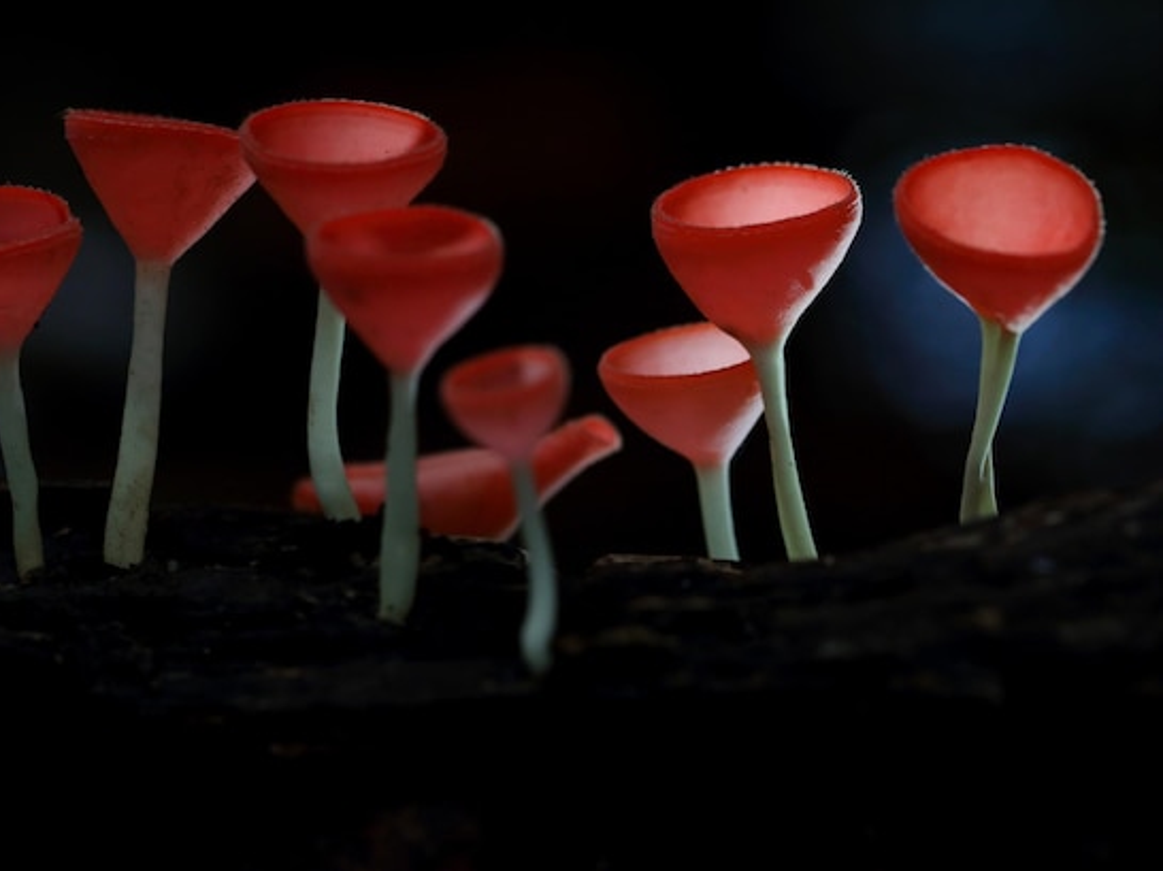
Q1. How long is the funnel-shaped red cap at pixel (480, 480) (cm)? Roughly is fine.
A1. 4 cm

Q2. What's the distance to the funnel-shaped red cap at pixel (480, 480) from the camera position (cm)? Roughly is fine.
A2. 31 cm

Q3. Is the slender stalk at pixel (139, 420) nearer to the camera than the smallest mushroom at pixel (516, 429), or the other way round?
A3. the smallest mushroom

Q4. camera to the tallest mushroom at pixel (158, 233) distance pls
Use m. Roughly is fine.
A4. 0.28 m

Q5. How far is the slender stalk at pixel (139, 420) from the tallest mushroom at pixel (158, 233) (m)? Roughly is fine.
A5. 0.02 m

